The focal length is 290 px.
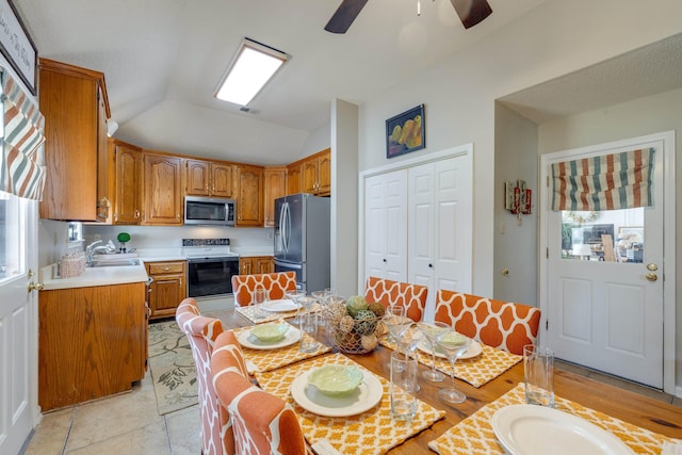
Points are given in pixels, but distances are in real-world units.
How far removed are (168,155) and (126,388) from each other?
3.09 meters

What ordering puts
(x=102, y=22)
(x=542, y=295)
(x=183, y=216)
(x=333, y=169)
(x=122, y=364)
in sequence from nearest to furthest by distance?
(x=102, y=22) → (x=122, y=364) → (x=542, y=295) → (x=333, y=169) → (x=183, y=216)

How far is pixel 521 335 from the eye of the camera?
137cm

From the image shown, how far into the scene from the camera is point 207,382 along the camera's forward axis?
1.04 m

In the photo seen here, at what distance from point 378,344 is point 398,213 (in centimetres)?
199

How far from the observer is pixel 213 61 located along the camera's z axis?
2766 millimetres

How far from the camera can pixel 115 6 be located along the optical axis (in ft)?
5.73

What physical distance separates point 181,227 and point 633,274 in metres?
5.40

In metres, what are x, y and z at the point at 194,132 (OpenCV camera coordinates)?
(-2.09, -1.35, 4.15)

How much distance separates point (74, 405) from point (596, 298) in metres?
4.19

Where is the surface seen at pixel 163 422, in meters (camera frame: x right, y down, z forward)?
(-1.14, 1.26, 1.88)

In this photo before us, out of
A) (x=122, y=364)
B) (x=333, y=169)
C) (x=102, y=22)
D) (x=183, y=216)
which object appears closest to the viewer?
(x=102, y=22)

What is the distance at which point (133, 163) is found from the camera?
12.7ft

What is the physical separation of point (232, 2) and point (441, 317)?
8.15 feet

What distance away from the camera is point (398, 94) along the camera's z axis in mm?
3107

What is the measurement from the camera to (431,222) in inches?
111

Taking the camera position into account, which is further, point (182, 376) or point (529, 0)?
point (182, 376)

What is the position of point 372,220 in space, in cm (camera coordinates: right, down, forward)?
(37, -9, 347)

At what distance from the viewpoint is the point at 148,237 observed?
435 centimetres

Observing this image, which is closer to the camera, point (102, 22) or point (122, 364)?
point (102, 22)

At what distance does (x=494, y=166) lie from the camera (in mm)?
2332

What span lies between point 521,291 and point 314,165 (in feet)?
9.59

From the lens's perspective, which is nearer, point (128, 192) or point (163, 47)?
point (163, 47)
